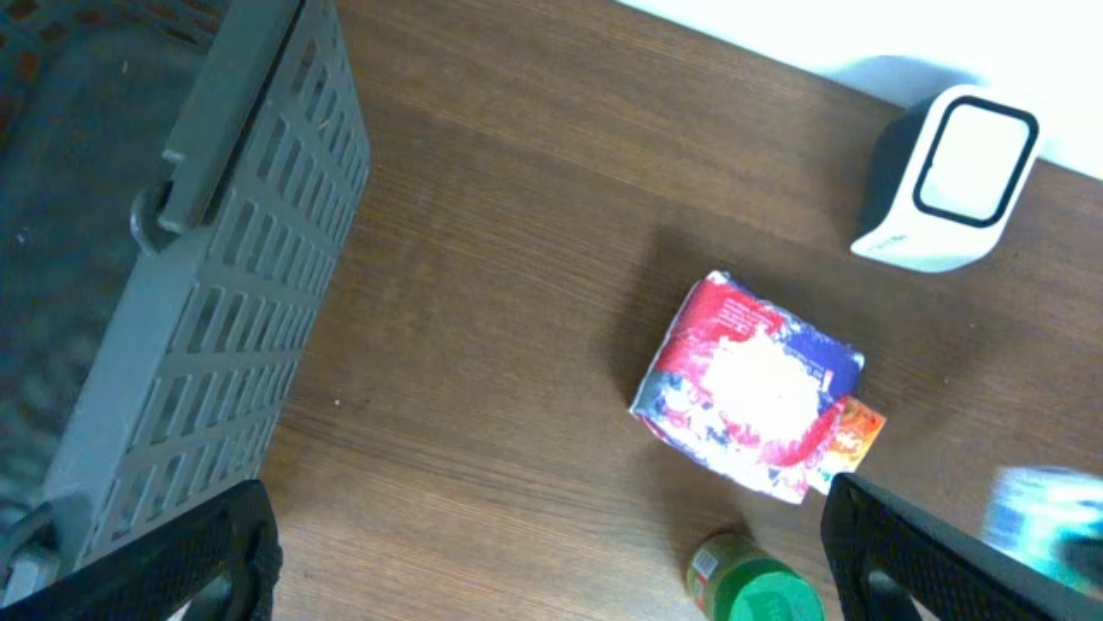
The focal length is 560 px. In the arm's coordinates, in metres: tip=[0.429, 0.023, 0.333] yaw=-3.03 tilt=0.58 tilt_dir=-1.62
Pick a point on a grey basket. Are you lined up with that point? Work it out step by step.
Grey basket: at (185, 135)
Spot straight below the gripper: (507, 405)
Gap right in the picture ≈ -0.104 m
Gap up in the picture ≈ 0.094 m
Picture right, in the arm's axes = (cos(yaw), sin(yaw)) = (cos(-3.03), sin(-3.03)) = (-0.994, -0.111)
Picture up, in the arm's axes = (-sin(yaw), cos(yaw)) = (0.111, -0.994)
Move = gap right · picture right + gap up · picture up = -0.104 · (-0.994, -0.111) + 0.094 · (0.111, -0.994) = (0.114, -0.082) m
New position = tip + move = (0.429, 0.023) + (0.114, -0.082) = (0.543, -0.059) m
Length of the move = √(0.114² + (-0.082)²) = 0.140 m
Lined up (within 0.02 m)? 0.140 ≥ 0.02, so no
